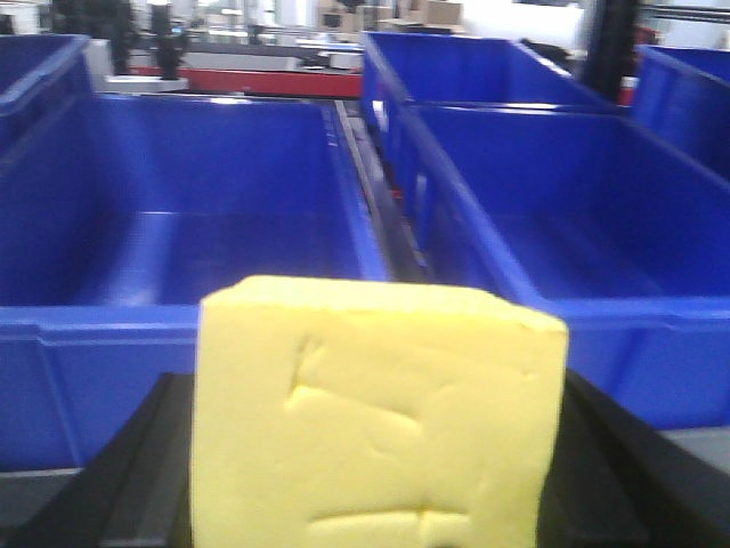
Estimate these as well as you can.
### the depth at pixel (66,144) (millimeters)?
707 mm from the camera.

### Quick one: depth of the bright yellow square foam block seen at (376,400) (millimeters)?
That's 79 mm.

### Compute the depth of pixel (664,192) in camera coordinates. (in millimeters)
Looks like 749 mm.

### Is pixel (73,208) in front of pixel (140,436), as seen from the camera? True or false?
false

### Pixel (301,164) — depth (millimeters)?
831 mm from the camera.

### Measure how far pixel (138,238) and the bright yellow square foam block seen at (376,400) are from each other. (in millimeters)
The distance is about 764 mm.

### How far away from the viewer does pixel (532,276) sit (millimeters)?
Maybe 761 mm.

